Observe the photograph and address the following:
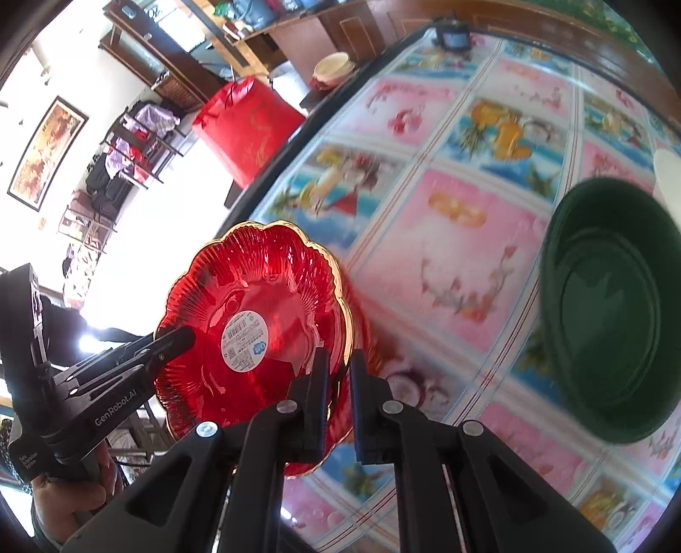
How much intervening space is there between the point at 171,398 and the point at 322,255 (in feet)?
0.479

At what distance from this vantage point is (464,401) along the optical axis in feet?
0.515

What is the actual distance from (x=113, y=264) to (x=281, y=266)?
3.492 m

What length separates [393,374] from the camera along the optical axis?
183 mm

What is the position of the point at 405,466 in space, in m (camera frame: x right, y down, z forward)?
(0.017, 0.044, 0.053)

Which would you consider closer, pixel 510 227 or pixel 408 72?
pixel 510 227

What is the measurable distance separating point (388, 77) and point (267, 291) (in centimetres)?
35.2

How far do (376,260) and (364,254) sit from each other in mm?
12

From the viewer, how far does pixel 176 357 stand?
0.515 ft

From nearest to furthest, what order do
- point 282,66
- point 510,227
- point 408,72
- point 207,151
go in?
point 510,227
point 408,72
point 282,66
point 207,151

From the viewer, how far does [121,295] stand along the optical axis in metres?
1.972

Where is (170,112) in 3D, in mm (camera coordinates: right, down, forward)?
(-2028, -2121, 2139)

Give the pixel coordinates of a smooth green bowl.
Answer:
(613,315)

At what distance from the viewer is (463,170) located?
20.5cm

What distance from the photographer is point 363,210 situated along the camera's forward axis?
23.4cm

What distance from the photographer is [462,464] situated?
0.055 meters

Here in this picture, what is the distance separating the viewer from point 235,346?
16.8cm

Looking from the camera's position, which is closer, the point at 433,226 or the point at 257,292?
the point at 257,292
